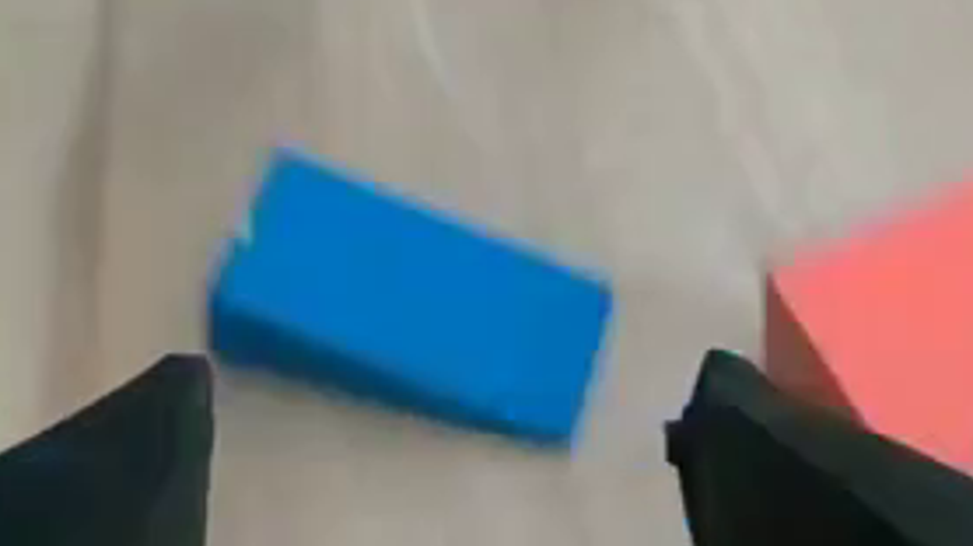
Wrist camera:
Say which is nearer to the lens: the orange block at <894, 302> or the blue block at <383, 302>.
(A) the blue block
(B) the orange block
(B)
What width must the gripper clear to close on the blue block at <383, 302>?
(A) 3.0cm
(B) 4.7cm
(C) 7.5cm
(A)
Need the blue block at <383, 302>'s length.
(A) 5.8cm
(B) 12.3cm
(A)
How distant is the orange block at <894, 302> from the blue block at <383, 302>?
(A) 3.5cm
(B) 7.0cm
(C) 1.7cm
(B)
